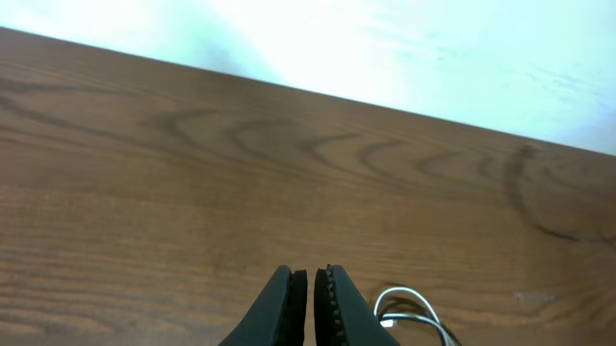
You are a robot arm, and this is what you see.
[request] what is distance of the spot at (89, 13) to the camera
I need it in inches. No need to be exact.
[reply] 15 inches
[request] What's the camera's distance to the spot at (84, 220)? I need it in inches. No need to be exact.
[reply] 14 inches
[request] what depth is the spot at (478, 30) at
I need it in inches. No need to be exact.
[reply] 16 inches
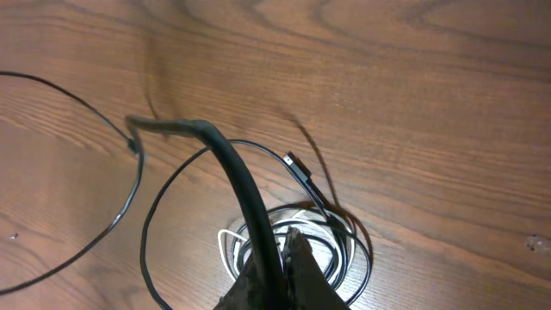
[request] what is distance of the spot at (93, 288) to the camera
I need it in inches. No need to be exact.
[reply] 19 inches
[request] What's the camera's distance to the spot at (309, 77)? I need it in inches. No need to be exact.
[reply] 13 inches
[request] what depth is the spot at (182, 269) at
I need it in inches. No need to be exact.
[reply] 16 inches
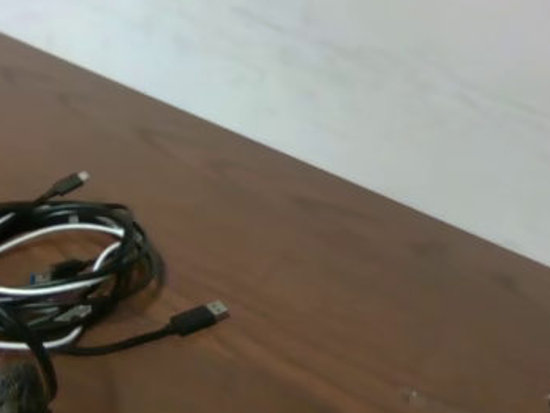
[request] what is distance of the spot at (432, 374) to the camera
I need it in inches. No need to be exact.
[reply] 15 inches
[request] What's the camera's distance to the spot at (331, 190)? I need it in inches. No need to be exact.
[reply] 23 inches
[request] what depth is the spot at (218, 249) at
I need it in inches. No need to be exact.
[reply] 17 inches
